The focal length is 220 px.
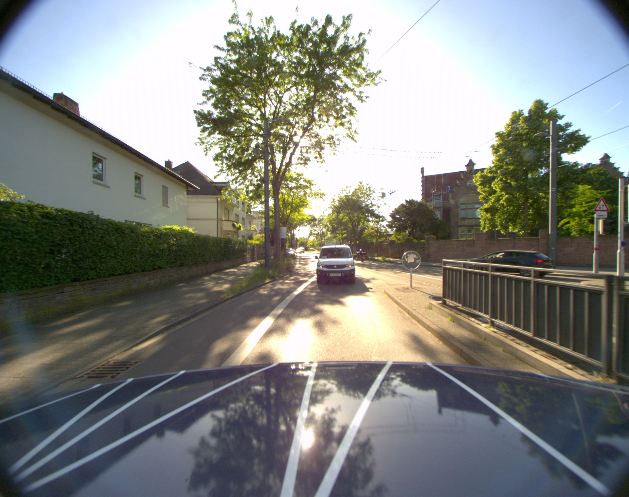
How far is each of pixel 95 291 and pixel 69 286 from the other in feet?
1.96

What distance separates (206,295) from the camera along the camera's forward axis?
7.83 meters

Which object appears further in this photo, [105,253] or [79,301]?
[105,253]

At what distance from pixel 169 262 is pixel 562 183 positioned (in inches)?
1184

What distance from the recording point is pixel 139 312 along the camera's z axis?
569 cm

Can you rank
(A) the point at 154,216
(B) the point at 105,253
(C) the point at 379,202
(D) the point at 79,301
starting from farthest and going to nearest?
1. (C) the point at 379,202
2. (A) the point at 154,216
3. (B) the point at 105,253
4. (D) the point at 79,301

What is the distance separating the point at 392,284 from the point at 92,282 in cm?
1030

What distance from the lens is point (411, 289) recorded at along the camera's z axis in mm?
7734

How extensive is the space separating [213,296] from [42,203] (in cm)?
791

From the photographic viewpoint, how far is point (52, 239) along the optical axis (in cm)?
443

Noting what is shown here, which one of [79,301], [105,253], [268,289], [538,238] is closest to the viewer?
[79,301]

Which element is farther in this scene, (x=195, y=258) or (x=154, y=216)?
(x=154, y=216)

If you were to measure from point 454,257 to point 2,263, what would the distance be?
2559 cm

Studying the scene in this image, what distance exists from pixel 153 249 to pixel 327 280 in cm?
670

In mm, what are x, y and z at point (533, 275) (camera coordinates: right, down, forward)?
(11395, 1286, 11588)

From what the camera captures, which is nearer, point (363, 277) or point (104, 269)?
point (104, 269)

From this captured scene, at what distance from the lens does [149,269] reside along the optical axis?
24.4ft

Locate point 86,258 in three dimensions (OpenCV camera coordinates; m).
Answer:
(-5.34, 0.17, 5.13)

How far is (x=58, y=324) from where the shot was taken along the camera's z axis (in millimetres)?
4654

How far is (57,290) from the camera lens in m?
4.67

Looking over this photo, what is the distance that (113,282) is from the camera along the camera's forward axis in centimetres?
608

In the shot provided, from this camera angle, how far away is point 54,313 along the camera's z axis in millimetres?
4595

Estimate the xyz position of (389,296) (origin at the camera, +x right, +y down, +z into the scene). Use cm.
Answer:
(240, 146, 715)
